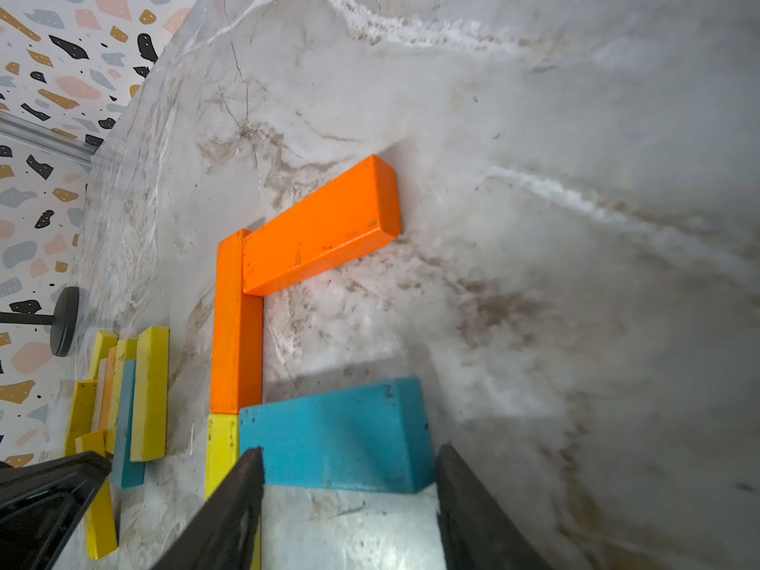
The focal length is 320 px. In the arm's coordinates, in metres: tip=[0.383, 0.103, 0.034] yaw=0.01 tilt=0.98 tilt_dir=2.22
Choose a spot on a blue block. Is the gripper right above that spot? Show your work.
Blue block: at (348, 440)
Spot straight below the gripper: (363, 461)
Error right in the picture ≈ -0.006 m
Error up in the picture ≈ 0.005 m
Picture right, in the arm's axes = (cos(yaw), sin(yaw)) = (cos(0.01), sin(0.01)) = (1.000, 0.010)
Picture up, in the arm's axes = (-sin(yaw), cos(yaw)) = (-0.010, 1.000)
Move = error right * picture right + error up * picture up = -0.006 * (1.000, 0.010) + 0.005 * (-0.010, 1.000) = (-0.006, 0.005) m
New position = tip + move = (0.383, 0.103) + (-0.006, 0.005) = (0.377, 0.108) m
Length of the move = sqrt((-0.006)^2 + 0.005^2) = 0.008 m
Lined up (within 0.02 m)? 0.008 < 0.02, so yes
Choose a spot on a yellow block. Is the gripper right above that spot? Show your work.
Yellow block: at (152, 351)
Spot straight below the gripper: (363, 461)
Error right in the picture ≈ -0.210 m
Error up in the picture ≈ 0.040 m
Picture right, in the arm's axes = (cos(yaw), sin(yaw)) = (cos(0.01), sin(0.01)) = (1.000, 0.010)
Picture up, in the arm's axes = (-sin(yaw), cos(yaw)) = (-0.010, 1.000)
Move = error right * picture right + error up * picture up = -0.210 * (1.000, 0.010) + 0.040 * (-0.010, 1.000) = (-0.210, 0.038) m
New position = tip + move = (0.383, 0.103) + (-0.210, 0.038) = (0.173, 0.141) m
Length of the move = sqrt((-0.210)^2 + 0.038^2) = 0.213 m
Lined up (within 0.02 m)? 0.213 >= 0.02, so no
